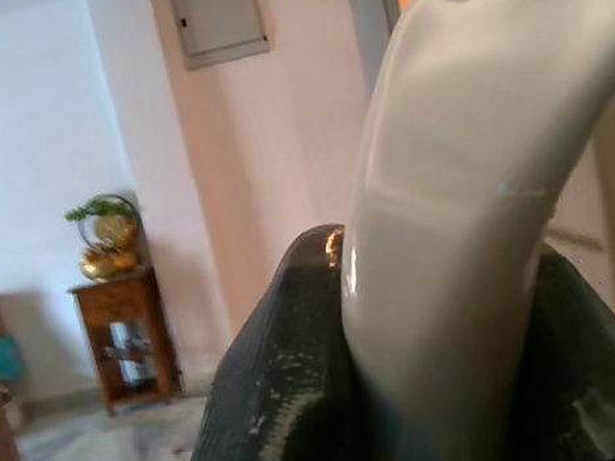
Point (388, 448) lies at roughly 6.4 cm from the camera.
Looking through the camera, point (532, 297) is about 5.8 cm away.
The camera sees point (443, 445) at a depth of 6.2 cm.
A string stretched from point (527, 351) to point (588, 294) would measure 1.1 cm.
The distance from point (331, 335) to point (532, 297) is 2.3 cm.
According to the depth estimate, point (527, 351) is 6.1 cm from the camera.
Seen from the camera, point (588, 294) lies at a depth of 6.3 cm.
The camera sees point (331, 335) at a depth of 6.2 cm.
